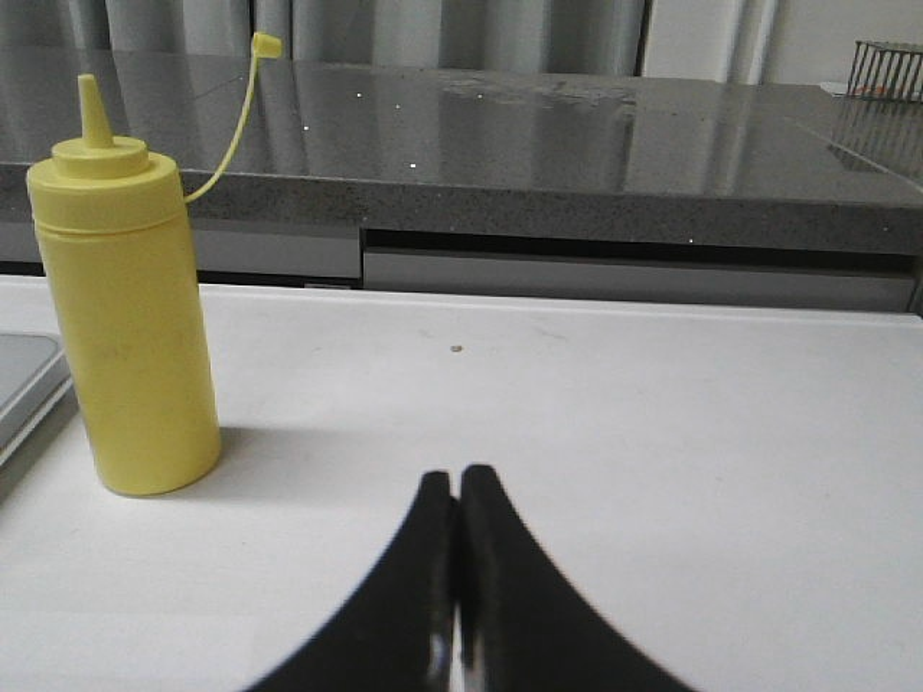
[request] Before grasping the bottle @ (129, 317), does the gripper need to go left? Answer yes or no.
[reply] yes
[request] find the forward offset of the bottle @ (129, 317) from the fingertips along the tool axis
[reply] 7.7 in
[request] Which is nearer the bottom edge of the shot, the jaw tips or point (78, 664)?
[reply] point (78, 664)
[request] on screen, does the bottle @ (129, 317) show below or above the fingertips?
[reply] above
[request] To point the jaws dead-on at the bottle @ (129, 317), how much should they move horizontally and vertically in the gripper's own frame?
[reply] left by 5.8 in / down by 1.3 in
